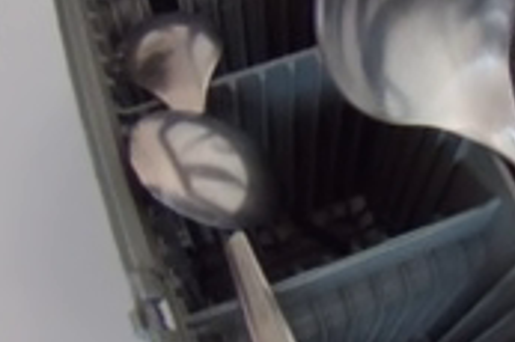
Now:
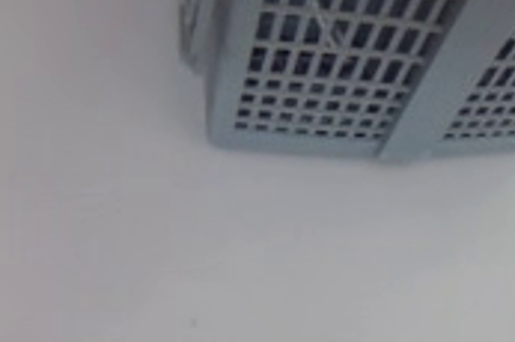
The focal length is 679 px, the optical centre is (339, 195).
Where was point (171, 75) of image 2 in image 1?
out of view
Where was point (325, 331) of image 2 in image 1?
out of view
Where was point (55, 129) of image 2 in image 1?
out of view
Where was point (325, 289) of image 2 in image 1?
out of view
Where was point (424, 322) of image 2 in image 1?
out of view
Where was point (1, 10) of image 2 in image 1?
out of view
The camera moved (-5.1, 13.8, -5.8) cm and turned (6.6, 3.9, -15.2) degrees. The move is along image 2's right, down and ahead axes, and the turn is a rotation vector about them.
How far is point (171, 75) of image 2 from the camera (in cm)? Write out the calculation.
In image 1: out of view, so can't triangulate
Depth ≈ 25.6 cm
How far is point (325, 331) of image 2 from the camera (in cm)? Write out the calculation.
In image 1: out of view, so can't triangulate
Depth ≈ 22.3 cm
